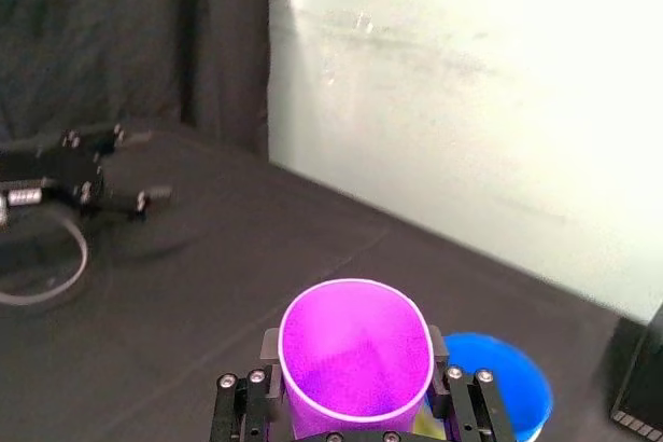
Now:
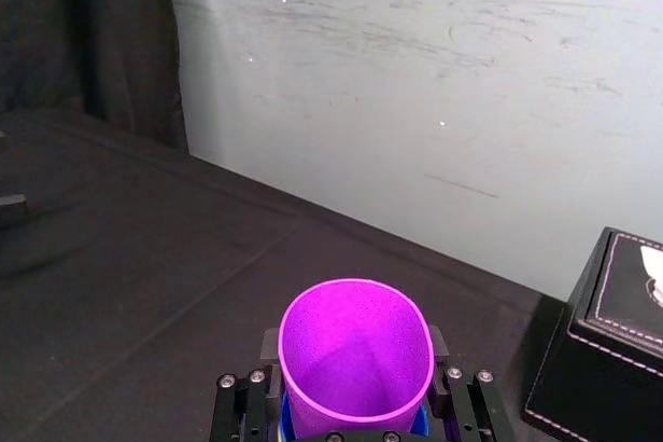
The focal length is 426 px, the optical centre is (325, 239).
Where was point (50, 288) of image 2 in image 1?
[174, 273]
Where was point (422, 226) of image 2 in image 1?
[488, 247]
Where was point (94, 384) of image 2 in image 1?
[221, 355]
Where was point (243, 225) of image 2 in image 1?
[335, 232]
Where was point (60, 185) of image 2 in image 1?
[170, 186]
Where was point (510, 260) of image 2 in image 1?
[578, 285]
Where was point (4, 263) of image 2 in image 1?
[134, 249]
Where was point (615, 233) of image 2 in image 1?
out of view
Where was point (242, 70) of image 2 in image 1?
[323, 90]
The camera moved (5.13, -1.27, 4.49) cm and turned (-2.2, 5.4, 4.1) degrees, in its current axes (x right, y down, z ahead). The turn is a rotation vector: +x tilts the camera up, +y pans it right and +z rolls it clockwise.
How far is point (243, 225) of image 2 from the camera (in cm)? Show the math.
Match in image 1: (335, 232)
Lens distortion: small
Corrected for the turn = (335, 232) rotated by (2.2, -5.4, -4.1) degrees = (294, 216)
Parallax in x = 294 - 243 = 51 px
Pixels from centre = 294 - 325 = -31 px
Depth = (focal length * move right - pixels from centre * move ahead) / parallax = (426 * 5.13 - (-31) * 4.49) / 51 = (2185.38 - (-139.19)) / 51 = 2324.57 / 51 = 45.6 cm
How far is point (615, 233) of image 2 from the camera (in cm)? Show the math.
Match in image 1: out of view, so can't triangulate
Estimated depth: about 30.6 cm
